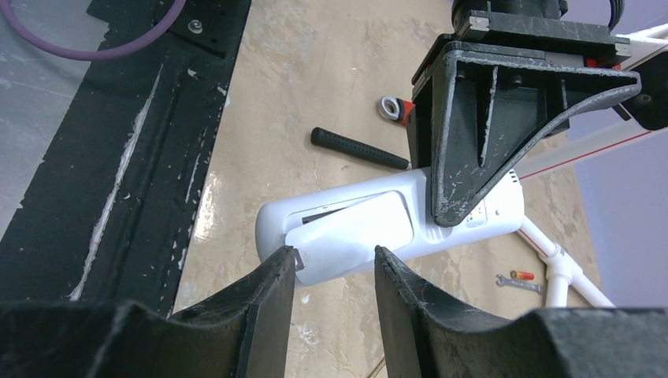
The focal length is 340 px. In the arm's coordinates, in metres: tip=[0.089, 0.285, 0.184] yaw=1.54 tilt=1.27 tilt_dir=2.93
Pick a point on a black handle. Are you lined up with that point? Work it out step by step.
Black handle: pixel (325, 139)
Going straight down, the gripper lands at: (331, 255)
Offset right in the picture ≈ 0.075 m
Offset up in the picture ≈ 0.162 m
Picture right, in the arm's axes = (cos(yaw), sin(yaw)) = (cos(1.54), sin(1.54)) = (0.031, 1.000)
Picture up, in the arm's axes = (-sin(yaw), cos(yaw)) = (-1.000, 0.031)
Move = offset right × picture right + offset up × picture up = 0.075 × (0.031, 1.000) + 0.162 × (-1.000, 0.031) = (-0.160, 0.080) m
Goal = tip + move = (0.089, 0.285) + (-0.160, 0.080) = (-0.071, 0.365) m
Length of the move = √((-0.160)² + 0.080²) = 0.179 m
Lined up (within 0.02 m)? 0.179 ≥ 0.02, so no
